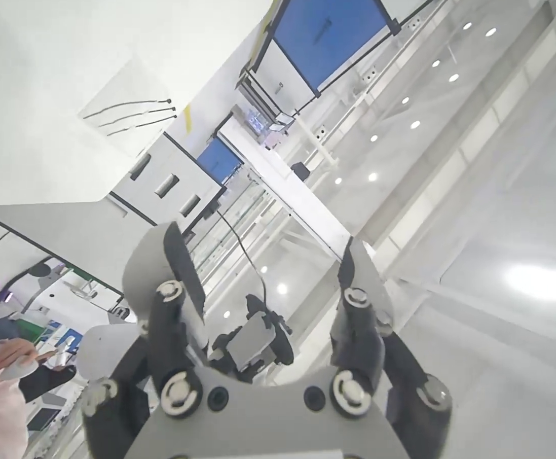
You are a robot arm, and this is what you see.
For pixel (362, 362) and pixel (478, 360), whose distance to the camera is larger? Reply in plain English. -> Pixel (478, 360) is deeper.
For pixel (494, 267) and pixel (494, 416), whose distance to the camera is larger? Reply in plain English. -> Pixel (494, 267) is deeper.
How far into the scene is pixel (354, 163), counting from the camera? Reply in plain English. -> I'd estimate 4.81 meters.
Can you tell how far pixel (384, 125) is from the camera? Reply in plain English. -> The depth is 4.77 meters.
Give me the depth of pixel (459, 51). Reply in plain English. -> The depth is 4.40 meters.
